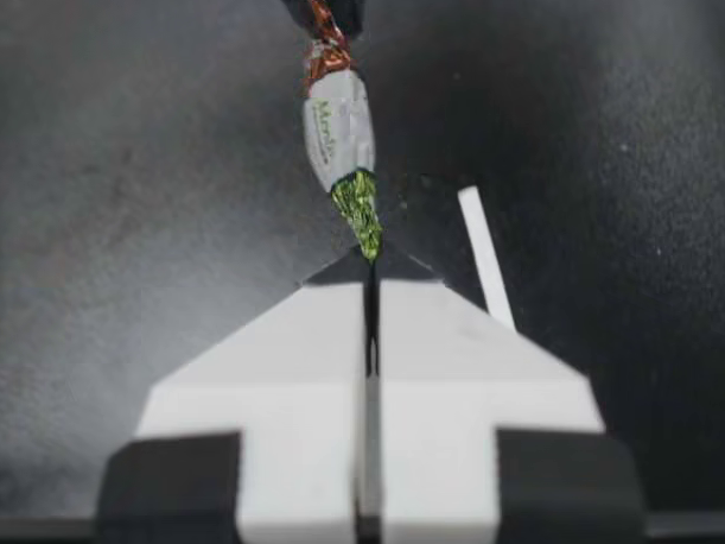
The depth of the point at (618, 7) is 13.4 inches.
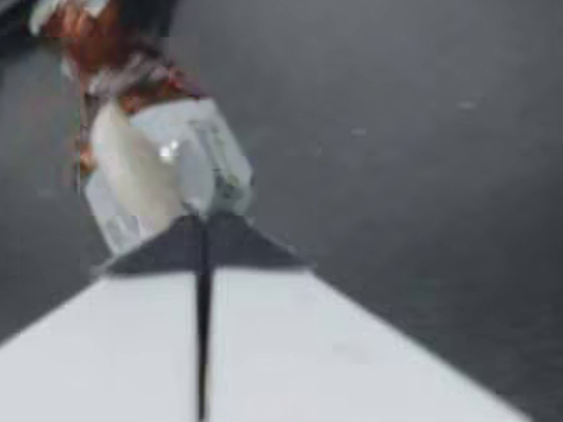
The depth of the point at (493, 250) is 14.6 inches.
